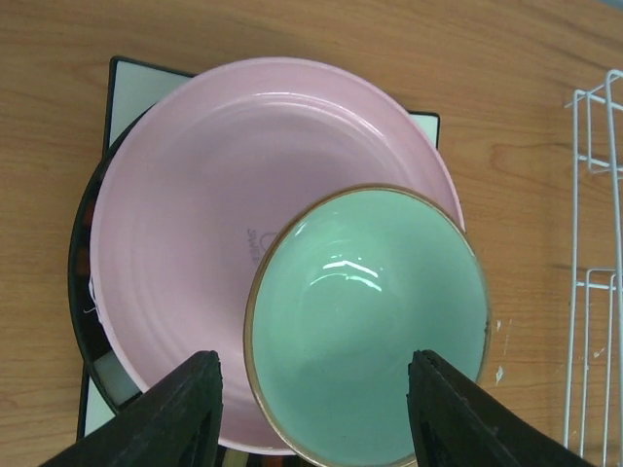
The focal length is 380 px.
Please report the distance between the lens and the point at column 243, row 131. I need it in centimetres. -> about 20.5 cm
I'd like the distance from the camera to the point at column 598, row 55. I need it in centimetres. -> about 39.1 cm
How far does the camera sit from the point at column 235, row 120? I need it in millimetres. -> about 200 mm
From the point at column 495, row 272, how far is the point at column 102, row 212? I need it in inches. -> about 11.3 in
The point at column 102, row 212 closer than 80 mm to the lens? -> no
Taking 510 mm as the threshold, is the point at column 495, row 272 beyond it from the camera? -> no
